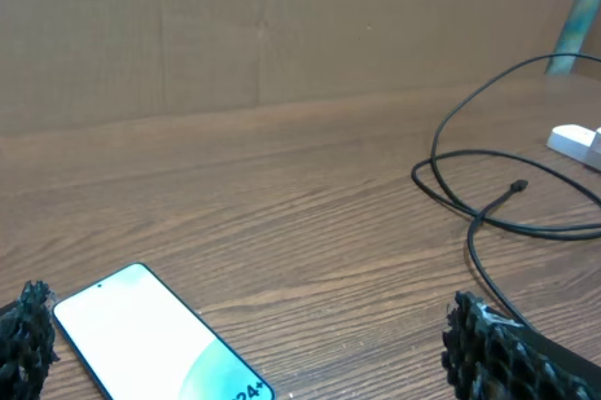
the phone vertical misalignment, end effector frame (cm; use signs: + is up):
-15
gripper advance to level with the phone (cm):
12
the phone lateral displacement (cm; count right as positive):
-6
